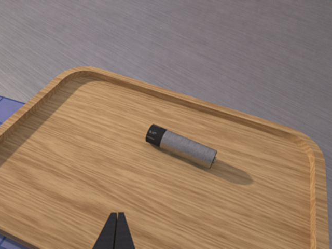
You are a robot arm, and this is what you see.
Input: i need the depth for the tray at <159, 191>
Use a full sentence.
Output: The camera's distance to the tray at <159, 191> comes out to 18.3 centimetres.
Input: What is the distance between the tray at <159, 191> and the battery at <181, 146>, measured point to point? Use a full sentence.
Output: The actual distance between the tray at <159, 191> and the battery at <181, 146> is close to 3.5 centimetres.
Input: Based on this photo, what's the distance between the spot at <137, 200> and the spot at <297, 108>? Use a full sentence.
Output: From the spot at <137, 200> to the spot at <297, 108> it is 17.5 centimetres.
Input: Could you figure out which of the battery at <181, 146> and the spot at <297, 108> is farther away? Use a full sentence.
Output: Of the battery at <181, 146> and the spot at <297, 108>, the one sitting further away is the spot at <297, 108>.
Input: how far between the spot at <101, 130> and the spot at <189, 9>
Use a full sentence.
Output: A straight line from the spot at <101, 130> to the spot at <189, 9> would be 26.2 centimetres long.
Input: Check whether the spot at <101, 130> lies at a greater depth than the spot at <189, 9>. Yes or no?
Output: No
